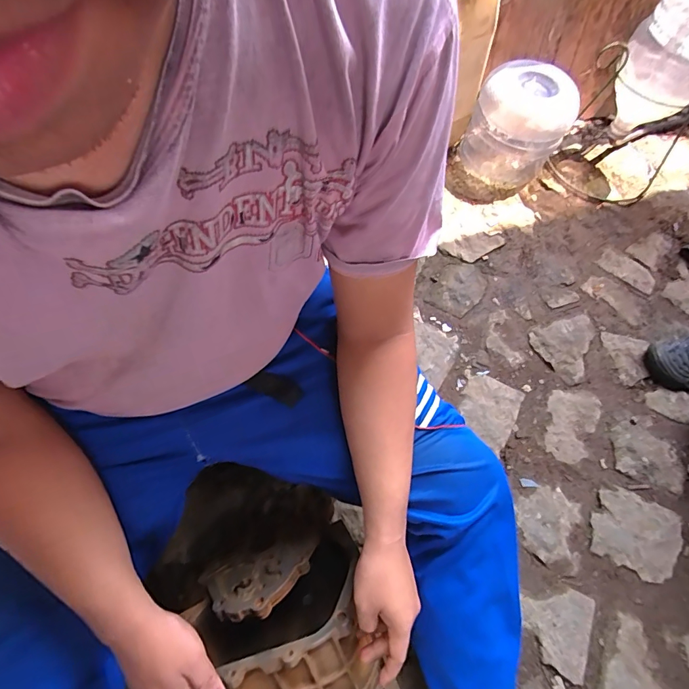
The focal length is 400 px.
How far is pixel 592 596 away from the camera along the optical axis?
0.769m

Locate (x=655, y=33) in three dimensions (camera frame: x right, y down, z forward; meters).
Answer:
(0.704, -0.702, 0.897)

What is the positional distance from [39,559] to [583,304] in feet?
3.899

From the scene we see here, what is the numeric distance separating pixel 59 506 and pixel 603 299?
48.71 inches

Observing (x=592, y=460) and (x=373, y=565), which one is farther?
(x=592, y=460)

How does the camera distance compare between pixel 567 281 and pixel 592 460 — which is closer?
pixel 592 460

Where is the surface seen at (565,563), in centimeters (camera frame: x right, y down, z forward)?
(44.1, 43.7, 79.0)

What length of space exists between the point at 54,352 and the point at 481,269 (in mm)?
995

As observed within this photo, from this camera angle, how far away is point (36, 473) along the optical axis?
39.4 centimetres

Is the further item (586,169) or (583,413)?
(586,169)

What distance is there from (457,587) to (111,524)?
437 mm

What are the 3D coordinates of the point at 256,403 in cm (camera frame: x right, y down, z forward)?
(-10.6, 7.1, 47.6)

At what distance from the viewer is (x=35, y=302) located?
25.2 cm

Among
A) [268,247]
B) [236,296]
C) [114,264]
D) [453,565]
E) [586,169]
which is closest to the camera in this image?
[114,264]

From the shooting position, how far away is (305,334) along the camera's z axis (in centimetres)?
50.8

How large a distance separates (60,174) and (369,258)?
0.228 meters

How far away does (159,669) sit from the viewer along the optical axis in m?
0.411

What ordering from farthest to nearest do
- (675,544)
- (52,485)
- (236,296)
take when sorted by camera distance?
1. (675,544)
2. (52,485)
3. (236,296)

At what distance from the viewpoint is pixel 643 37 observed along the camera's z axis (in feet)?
3.138

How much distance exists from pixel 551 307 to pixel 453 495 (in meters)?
0.736

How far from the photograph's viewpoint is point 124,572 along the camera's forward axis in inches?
17.00

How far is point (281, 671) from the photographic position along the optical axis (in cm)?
49.3

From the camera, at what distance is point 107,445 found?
1.513 ft
